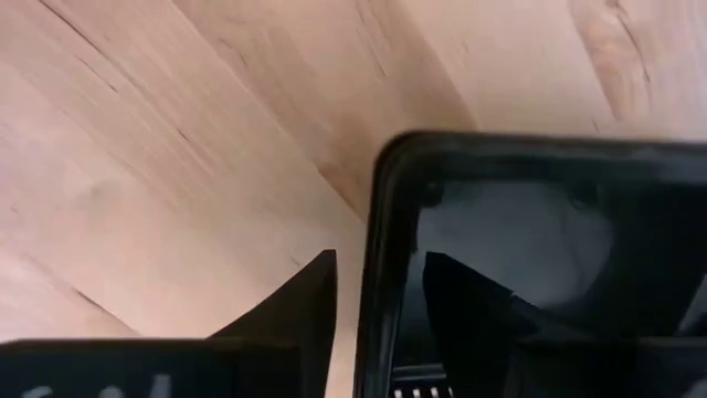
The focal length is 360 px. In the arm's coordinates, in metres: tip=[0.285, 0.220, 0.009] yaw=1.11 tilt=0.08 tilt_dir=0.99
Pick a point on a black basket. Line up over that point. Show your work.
Black basket: at (530, 243)
Spot straight below the gripper: (379, 239)
Error right in the image ≈ 0.059 m
Error up in the image ≈ -0.008 m
Image right, in the arm's axes = (cos(yaw), sin(yaw)) = (cos(1.11), sin(1.11)) = (0.445, 0.896)
Image up, in the arm's axes = (-sin(yaw), cos(yaw)) = (-0.896, 0.445)
Move = error right * image right + error up * image up = 0.059 * (0.445, 0.896) + (-0.008) * (-0.896, 0.445) = (0.033, 0.049) m
Target = tip + move = (0.285, 0.220) + (0.033, 0.049) = (0.318, 0.269) m
Distance to move = sqrt(0.033^2 + 0.049^2) = 0.059 m
Lined up before the move (within 0.02 m)? 0.059 >= 0.02, so no
